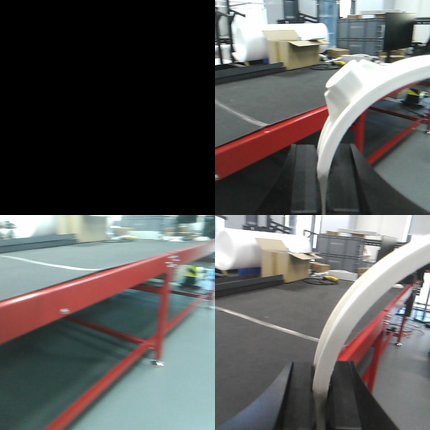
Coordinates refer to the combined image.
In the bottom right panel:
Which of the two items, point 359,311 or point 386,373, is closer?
point 359,311

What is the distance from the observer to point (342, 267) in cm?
240.8

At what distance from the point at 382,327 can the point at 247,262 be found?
133.4cm

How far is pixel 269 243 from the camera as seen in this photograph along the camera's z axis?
175.9 cm

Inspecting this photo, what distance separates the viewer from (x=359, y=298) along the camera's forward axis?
3.60 inches

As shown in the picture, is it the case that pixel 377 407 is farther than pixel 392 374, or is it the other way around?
pixel 392 374

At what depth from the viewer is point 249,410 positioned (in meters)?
0.081

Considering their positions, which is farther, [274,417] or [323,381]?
[323,381]

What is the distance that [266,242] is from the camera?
1.732m

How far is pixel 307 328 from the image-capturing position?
100.6 centimetres

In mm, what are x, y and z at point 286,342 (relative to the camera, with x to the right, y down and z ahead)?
(-142, 76, 866)

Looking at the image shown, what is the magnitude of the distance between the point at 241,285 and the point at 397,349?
1829mm

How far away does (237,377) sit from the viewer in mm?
633

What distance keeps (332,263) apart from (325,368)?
2.430 metres

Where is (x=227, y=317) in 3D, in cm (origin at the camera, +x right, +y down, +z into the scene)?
(-44.4, -2.2, 102.9)

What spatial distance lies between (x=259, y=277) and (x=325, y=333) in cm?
147.9

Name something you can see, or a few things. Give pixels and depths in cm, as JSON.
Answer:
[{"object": "white foam roll", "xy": [237, 248], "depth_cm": 165.6}, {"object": "cardboard box", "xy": [283, 262], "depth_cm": 164.6}]

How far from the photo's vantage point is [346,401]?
86 mm
